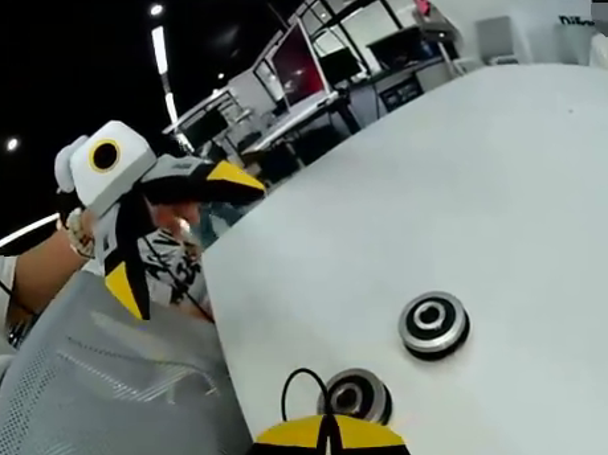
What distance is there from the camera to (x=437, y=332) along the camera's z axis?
0.14 metres

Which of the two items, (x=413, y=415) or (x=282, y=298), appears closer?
(x=413, y=415)

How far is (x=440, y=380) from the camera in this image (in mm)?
127

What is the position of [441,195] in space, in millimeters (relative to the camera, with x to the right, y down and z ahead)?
(145, -39, 274)

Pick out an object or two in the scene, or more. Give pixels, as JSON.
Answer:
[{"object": "thin black rubber ring", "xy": [290, 389]}]

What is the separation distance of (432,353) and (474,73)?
3.420 feet

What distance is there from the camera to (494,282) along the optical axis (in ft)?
0.51

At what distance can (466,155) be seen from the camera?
31.6 centimetres

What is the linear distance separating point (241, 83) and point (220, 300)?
19.059 feet

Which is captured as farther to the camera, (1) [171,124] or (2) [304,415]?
(1) [171,124]

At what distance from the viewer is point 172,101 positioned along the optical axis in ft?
14.09

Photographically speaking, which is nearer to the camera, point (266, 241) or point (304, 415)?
point (304, 415)

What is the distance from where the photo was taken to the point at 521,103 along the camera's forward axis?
37.5 centimetres

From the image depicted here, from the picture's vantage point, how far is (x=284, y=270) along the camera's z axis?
321mm

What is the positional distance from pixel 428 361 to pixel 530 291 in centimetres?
8.3

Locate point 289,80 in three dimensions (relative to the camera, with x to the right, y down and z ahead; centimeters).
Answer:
(-5.7, -48.9, 83.1)

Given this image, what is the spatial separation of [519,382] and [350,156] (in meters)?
0.50

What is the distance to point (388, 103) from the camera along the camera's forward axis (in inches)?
76.25
